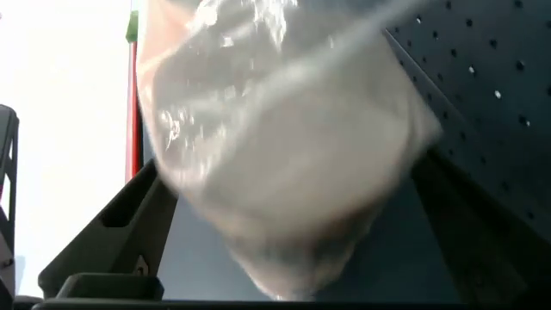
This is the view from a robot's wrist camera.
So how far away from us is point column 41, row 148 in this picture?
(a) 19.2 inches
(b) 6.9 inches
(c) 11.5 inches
(a)
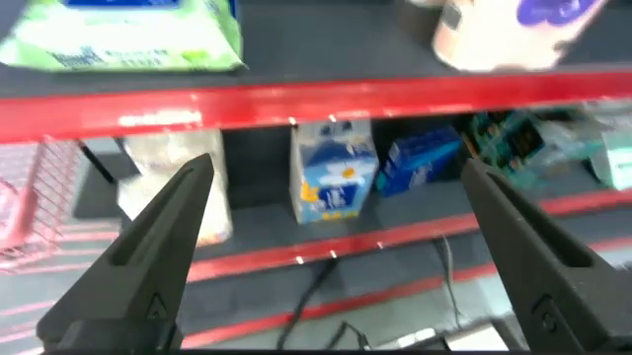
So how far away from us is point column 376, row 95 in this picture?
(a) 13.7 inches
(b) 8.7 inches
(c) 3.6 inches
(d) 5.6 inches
(a)
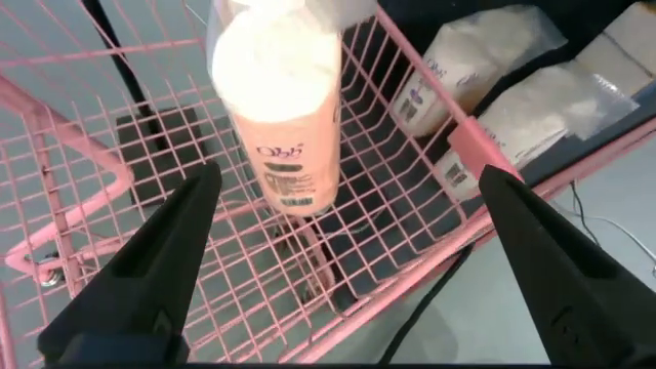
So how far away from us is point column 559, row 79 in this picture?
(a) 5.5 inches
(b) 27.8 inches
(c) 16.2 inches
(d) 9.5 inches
(c)
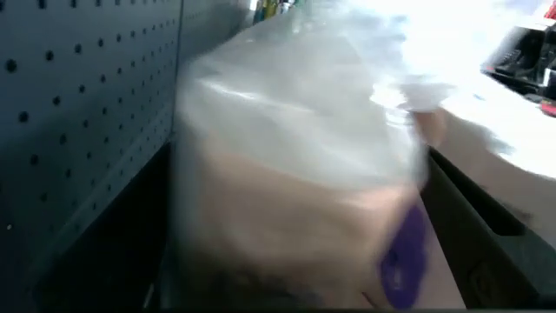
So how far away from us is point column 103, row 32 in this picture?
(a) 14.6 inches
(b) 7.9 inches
(b)
